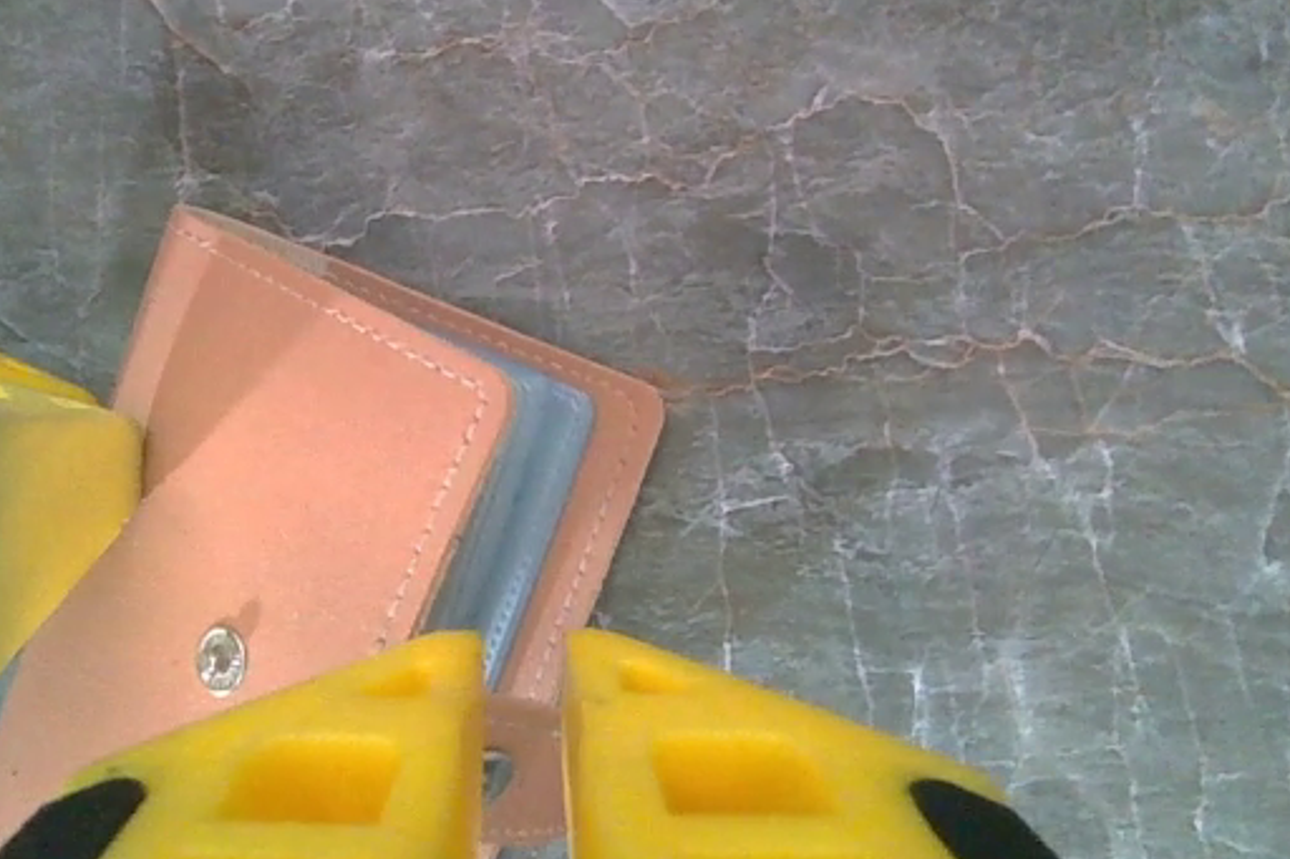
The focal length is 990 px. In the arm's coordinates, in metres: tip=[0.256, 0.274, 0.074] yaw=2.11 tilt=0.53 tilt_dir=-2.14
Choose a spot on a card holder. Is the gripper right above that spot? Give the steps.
Card holder: at (328, 416)
Going straight down, the gripper lands at: (618, 552)
Gap right in the image ≈ -0.034 m
Gap up in the image ≈ 0.021 m
Image right, in the arm's axes = (cos(yaw), sin(yaw)) = (cos(2.11), sin(2.11)) = (-0.513, 0.858)
Image up, in the arm's axes = (-sin(yaw), cos(yaw)) = (-0.858, -0.513)
Move = gap right × image right + gap up × image up = -0.034 × (-0.513, 0.858) + 0.021 × (-0.858, -0.513) = (-0.001, -0.040) m
Goal = tip + move = (0.256, 0.274) + (-0.001, -0.040) = (0.255, 0.234) m
Length of the move = √((-0.001)² + (-0.040)²) = 0.040 m
Lined up (within 0.02 m)? 0.040 ≥ 0.02, so no
